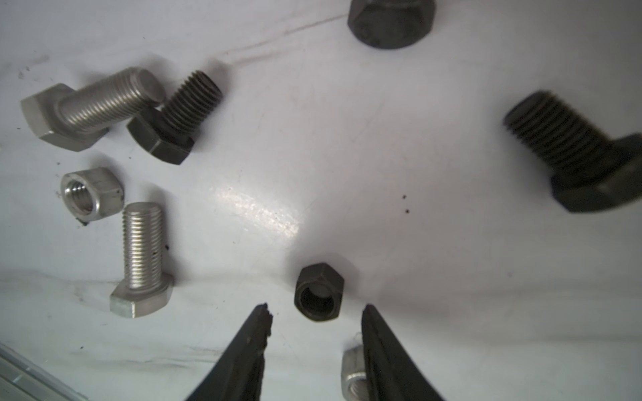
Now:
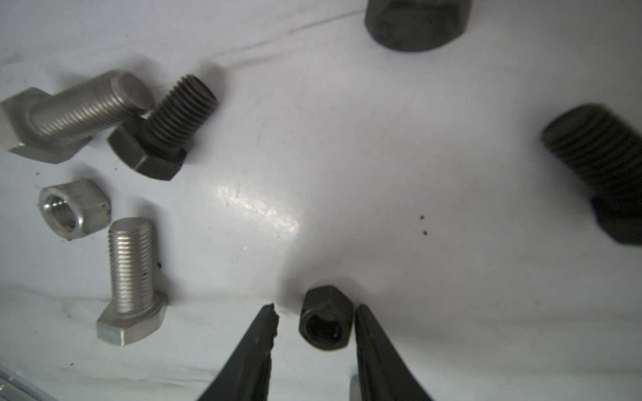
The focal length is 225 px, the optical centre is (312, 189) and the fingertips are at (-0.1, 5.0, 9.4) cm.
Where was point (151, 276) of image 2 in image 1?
[160, 256]
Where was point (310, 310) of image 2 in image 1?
[304, 282]
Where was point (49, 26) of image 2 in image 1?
[76, 30]
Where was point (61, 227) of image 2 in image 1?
[79, 210]
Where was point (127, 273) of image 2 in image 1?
[138, 252]
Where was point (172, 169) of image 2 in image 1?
[181, 154]
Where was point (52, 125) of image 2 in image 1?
[78, 115]
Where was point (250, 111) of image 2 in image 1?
[251, 103]
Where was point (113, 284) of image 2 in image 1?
[126, 262]
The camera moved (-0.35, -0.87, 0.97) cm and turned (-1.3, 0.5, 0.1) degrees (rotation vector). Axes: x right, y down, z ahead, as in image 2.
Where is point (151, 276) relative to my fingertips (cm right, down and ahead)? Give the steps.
In image 1: (160, 256)
Lens distortion: small
Without the rotation = (160, 256) rotated by (1.3, -0.5, -0.1) degrees = (158, 251)
Parallax in y = 251 - 276 = -25 px
Pixels from centre = 251 - 189 = 62 px
Depth = (focal length * move down - pixels from centre * move ahead) / parallax = (225 * (-0.87) - 62 * 0.97) / (-25) = (-195.75 - 60.14) / (-25) = -255.89 / (-25) = 10.2 cm
Right of the camera ≈ -7.3 cm
Down from the camera ≈ 3.7 cm
From the fingertips = (right, down, depth) - fingertips = (-7.3, 3.7, 10.2) - (-0.1, 5.0, 9.4) = (-7.2, -1.3, 0.8) cm
Between the fingers? no
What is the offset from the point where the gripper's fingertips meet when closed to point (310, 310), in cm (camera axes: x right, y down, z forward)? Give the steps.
In image 1: (304, 282)
Lens distortion: small
Without the rotation = (304, 282) rotated by (1.3, -0.5, -0.1) degrees = (302, 276)
Parallax in y = 276 - 310 = -34 px
Pixels from centre = 276 - 189 = 87 px
Depth = (focal length * move down - pixels from centre * move ahead) / parallax = (225 * (-0.87) - 87 * 0.97) / (-34) = (-195.75 - 84.39) / (-34) = -280.14 / (-34) = 8.2 cm
Right of the camera ≈ -0.1 cm
Down from the camera ≈ 4.2 cm
From the fingertips = (right, down, depth) - fingertips = (-0.1, 4.2, 8.2) - (-0.1, 5.0, 9.4) = (0.0, -0.8, -1.2) cm
Between the fingers? maybe
